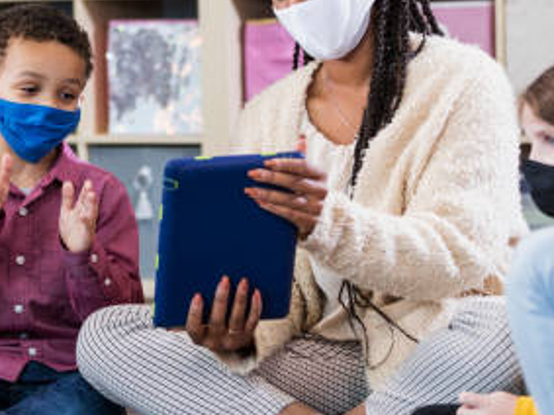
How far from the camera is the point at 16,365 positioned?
2283 millimetres

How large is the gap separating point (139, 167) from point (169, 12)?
555 mm

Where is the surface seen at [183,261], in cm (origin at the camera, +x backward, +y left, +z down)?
(-187, 12, 7)

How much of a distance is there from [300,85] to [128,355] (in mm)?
475

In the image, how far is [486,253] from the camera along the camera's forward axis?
2.03 m

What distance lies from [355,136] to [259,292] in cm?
34

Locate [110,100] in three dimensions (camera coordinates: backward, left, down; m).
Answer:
(-4.06, 0.45, -0.29)

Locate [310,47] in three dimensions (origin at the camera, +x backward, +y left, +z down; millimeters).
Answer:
(-2155, -47, -226)

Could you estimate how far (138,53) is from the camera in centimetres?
403

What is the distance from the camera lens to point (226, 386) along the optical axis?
2.07 metres

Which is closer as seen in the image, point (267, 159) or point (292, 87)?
point (267, 159)

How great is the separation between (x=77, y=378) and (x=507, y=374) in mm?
640

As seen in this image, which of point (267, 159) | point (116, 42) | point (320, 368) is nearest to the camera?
point (267, 159)

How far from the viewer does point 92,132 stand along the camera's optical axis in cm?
409

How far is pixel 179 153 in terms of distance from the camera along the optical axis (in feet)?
13.2

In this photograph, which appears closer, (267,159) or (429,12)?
(267,159)

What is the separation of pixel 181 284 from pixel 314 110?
445 mm

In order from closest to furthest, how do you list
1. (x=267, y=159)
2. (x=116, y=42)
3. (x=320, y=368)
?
(x=267, y=159) < (x=320, y=368) < (x=116, y=42)

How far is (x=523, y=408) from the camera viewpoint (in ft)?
5.80

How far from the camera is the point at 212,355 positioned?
82.0 inches

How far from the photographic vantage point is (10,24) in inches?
92.2

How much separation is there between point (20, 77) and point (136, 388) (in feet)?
1.70

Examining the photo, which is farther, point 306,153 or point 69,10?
point 69,10
